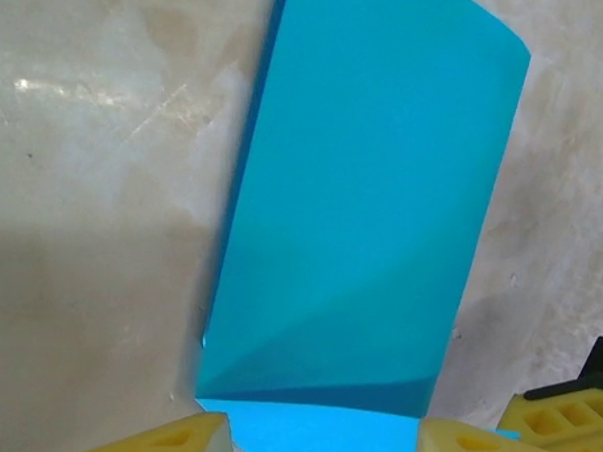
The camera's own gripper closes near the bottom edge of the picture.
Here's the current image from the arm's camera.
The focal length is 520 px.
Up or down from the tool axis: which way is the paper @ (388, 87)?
Up
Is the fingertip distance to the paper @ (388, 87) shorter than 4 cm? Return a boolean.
False
